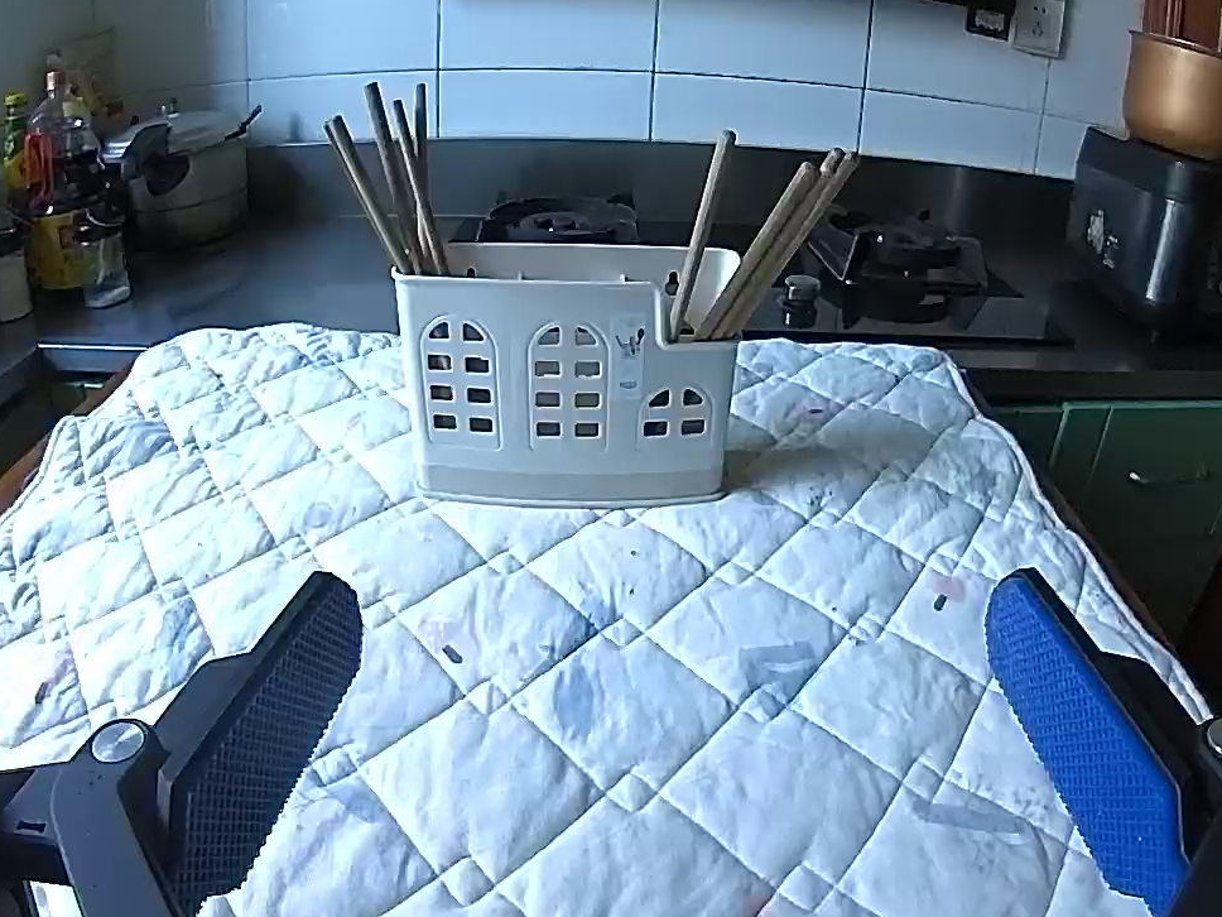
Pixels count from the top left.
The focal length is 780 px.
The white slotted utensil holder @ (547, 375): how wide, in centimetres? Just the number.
18.7
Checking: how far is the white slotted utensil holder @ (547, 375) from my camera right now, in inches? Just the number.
16.9
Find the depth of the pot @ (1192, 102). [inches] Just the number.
30.4
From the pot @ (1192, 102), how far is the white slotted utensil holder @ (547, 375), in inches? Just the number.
34.1
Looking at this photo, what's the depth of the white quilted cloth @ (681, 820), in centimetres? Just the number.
26.9
